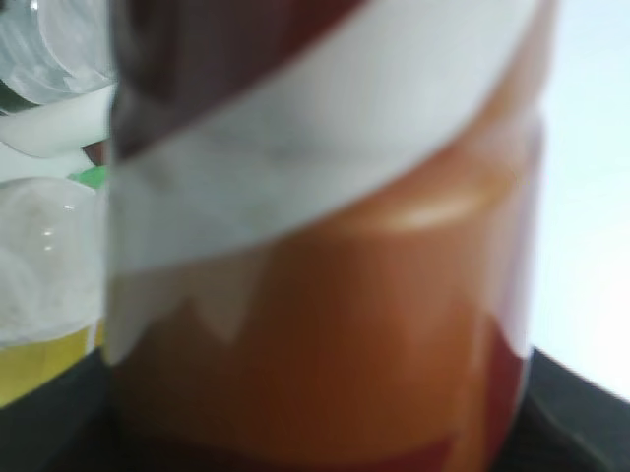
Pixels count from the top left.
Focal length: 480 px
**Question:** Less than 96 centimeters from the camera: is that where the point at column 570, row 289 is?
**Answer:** Yep

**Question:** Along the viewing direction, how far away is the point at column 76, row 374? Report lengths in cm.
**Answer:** 7.9 centimeters

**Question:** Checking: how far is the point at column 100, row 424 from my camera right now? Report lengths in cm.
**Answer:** 6.5 centimeters

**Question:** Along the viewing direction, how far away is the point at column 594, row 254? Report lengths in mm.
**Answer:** 514 millimeters

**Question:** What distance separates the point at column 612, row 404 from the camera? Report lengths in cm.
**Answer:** 6.9 centimeters

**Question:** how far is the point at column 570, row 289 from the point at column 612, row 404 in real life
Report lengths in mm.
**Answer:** 512 millimeters

